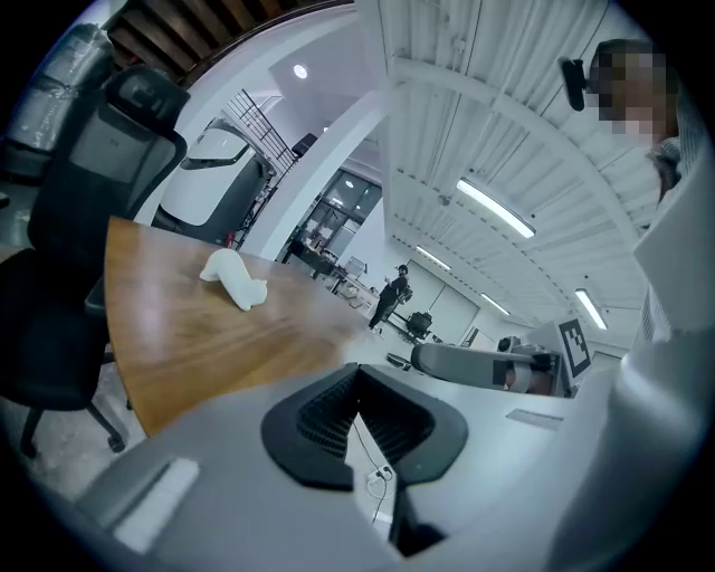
Tell me the distance from the viewpoint to the person located at (x=392, y=295). A rough figure will do.
3.5 m
Is the spot at pixel (x=436, y=278) farther from the camera than the spot at pixel (x=453, y=194), or is it the other way around?
the spot at pixel (x=436, y=278)
In this picture, how far from the camera is the spot at pixel (x=285, y=203)? A rough figure will do.
1.2 m
What is the depth value of the spot at pixel (x=473, y=303)? A rough figure will do.
4.8 m
Estimate the distance from the camera to the spot at pixel (x=226, y=294). A rough figure will do.
0.3 m
Give me the depth of the spot at pixel (x=440, y=269). A rough figure will do.
5.0 m
Guess how far the spot at pixel (x=485, y=250) is from the lens. A rough figure will do.
3.0 m
